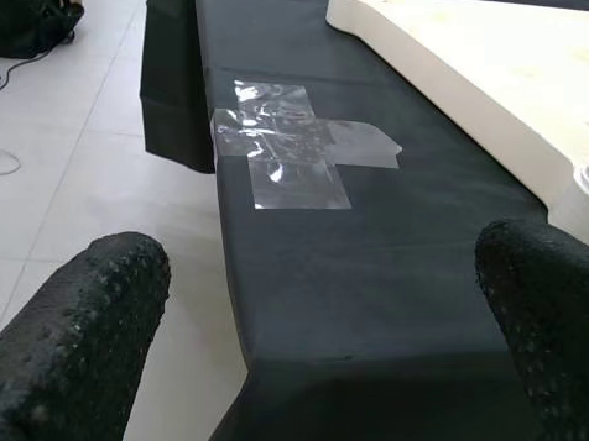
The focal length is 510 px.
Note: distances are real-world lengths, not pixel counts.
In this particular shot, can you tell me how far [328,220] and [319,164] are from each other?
0.178ft

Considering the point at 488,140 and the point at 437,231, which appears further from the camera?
the point at 488,140

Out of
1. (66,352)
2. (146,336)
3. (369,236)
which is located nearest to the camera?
(66,352)

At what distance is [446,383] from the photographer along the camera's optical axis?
21.7cm

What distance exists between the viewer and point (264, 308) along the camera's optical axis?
22.2 cm

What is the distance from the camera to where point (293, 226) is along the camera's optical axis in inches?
10.41

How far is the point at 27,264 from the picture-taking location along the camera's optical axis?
1.061 metres

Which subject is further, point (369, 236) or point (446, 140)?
point (446, 140)

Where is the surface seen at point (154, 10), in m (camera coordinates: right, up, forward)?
(-0.245, 0.369, 0.861)

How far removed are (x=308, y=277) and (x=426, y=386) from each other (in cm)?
7.0

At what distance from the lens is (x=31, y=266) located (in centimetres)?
106.0

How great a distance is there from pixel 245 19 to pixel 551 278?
1.534ft

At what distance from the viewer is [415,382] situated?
213mm

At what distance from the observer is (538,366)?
0.082 m

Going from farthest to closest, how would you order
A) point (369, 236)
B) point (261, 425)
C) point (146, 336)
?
1. point (369, 236)
2. point (261, 425)
3. point (146, 336)

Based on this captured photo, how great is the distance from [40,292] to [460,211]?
0.271 m

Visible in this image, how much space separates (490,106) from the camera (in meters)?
0.367

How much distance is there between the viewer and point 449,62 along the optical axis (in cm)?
40.6

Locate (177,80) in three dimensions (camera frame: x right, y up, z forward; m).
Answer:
(-0.212, 0.256, 0.904)

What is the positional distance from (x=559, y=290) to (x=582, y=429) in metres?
0.019

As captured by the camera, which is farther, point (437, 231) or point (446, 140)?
point (446, 140)

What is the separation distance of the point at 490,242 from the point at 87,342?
0.073 metres

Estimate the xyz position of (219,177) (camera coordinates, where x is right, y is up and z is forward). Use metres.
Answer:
(-0.044, 0.026, 0.297)
